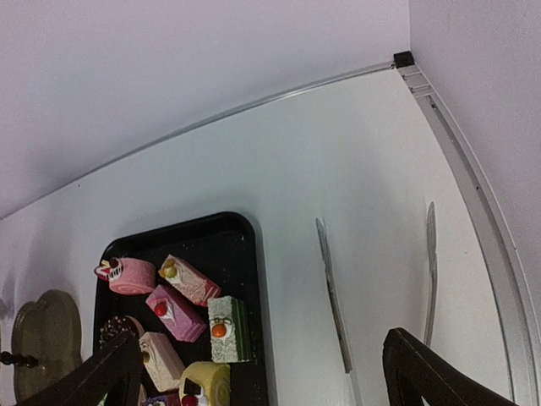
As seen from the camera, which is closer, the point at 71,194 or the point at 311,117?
the point at 311,117

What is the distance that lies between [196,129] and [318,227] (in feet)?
0.87

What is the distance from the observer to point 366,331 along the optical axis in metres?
0.24

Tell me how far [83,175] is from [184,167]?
0.31 meters

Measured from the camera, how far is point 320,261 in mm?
289

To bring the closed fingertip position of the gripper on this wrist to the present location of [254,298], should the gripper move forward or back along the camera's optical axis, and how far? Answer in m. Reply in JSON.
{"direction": "forward", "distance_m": 0.179}

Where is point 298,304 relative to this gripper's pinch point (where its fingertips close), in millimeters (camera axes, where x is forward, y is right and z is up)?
(184, 35, -48)

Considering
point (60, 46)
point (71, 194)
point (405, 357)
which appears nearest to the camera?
point (405, 357)

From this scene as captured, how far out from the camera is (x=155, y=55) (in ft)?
1.15

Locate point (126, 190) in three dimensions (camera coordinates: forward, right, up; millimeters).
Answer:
(449, -231, 21)

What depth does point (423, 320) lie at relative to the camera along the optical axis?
22.6 cm

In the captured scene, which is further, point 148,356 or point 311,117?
point 311,117

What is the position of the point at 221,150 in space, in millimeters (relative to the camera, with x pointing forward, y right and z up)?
(408, -61, 76)

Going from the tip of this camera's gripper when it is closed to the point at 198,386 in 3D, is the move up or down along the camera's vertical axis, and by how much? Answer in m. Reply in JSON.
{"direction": "down", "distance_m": 0.112}

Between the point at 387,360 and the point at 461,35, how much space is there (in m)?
0.32

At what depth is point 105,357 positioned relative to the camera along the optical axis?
7.1 centimetres

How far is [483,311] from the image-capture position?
0.676ft

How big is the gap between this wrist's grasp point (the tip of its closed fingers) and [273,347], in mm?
195

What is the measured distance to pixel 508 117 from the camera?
0.639ft

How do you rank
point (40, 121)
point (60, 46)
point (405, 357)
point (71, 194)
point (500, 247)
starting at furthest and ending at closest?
1. point (71, 194)
2. point (40, 121)
3. point (60, 46)
4. point (500, 247)
5. point (405, 357)

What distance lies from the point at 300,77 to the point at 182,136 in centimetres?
21.2

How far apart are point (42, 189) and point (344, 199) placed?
69.1 cm

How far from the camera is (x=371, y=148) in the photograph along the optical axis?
32.6cm

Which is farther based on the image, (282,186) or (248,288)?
(282,186)

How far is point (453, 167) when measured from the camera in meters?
0.28

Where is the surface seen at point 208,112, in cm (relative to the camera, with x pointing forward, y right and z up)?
(45.7, -9.3, 14.9)

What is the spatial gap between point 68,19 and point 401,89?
0.46 metres
